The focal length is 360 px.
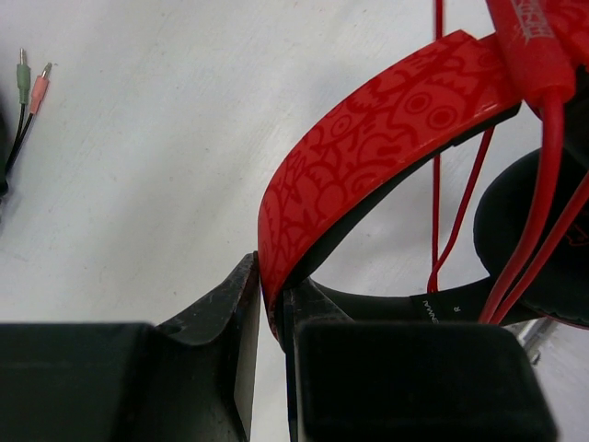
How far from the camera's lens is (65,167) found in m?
0.325

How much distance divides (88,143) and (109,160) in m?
0.025

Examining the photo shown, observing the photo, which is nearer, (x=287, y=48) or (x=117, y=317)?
(x=287, y=48)

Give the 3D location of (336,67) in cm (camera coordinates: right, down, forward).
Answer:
(4.1, -13.1, 30.2)

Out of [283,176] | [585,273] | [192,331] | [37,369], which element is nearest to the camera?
[37,369]

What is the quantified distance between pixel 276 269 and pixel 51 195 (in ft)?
1.027

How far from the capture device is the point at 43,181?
32.8 centimetres

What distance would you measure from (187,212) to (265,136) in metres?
0.096

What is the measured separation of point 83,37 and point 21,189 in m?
0.149

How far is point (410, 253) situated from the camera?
1.028 ft

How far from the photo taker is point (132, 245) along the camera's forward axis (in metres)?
0.329

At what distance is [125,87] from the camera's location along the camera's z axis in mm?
315

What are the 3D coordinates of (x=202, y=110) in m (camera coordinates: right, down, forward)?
(-0.073, -0.098, 0.313)

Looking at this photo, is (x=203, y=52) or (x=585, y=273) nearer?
(x=585, y=273)

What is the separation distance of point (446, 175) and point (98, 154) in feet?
1.003

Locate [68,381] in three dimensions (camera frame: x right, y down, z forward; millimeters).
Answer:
(-19, 14, 32)

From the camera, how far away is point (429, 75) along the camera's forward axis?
0.083 metres

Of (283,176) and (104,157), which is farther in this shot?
(104,157)

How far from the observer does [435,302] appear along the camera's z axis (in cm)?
19.6

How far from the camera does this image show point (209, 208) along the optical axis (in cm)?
32.1

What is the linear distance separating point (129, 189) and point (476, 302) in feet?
0.940

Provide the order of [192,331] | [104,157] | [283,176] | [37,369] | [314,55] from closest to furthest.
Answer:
[37,369], [192,331], [283,176], [314,55], [104,157]

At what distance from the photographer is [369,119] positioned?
0.287 ft
